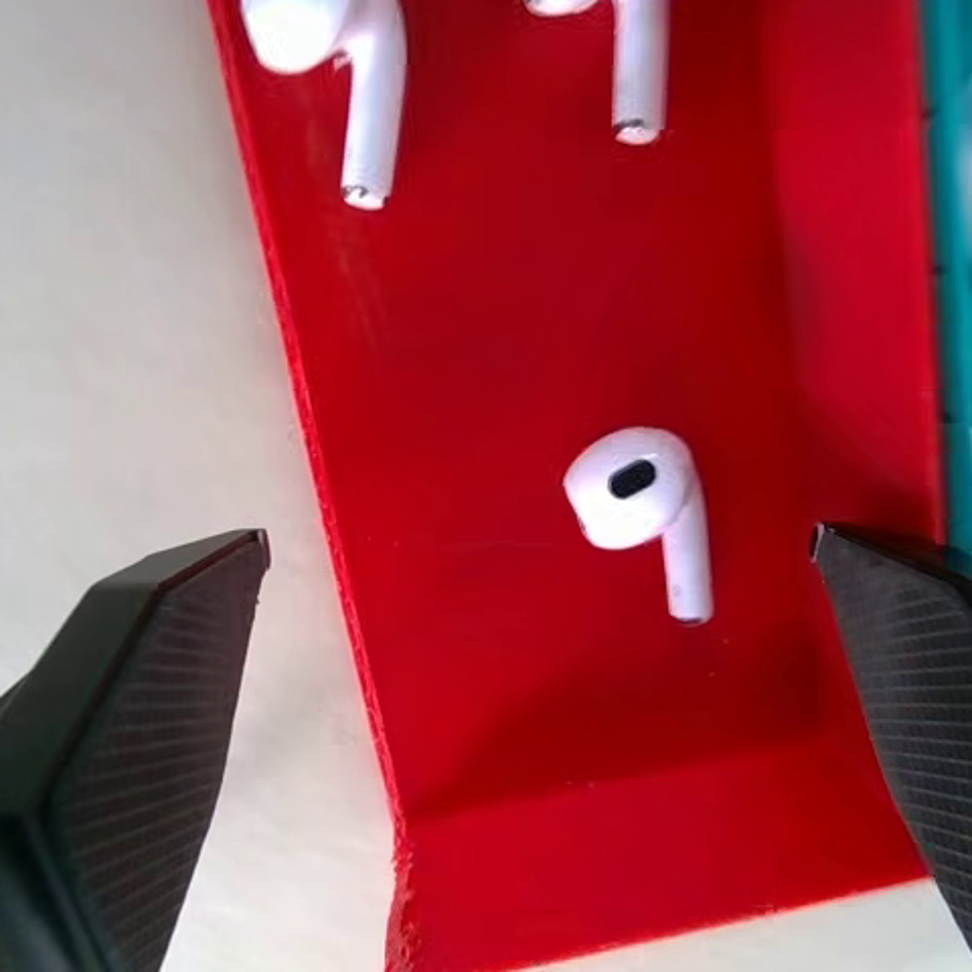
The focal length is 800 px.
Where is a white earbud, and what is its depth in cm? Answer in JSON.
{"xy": [632, 487], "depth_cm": 12.3}
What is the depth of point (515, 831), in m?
0.140
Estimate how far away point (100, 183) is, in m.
0.121
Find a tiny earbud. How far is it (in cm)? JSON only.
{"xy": [632, 59], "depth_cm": 11.8}
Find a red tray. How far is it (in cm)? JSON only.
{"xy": [610, 774], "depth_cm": 14.7}
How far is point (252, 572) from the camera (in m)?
0.099
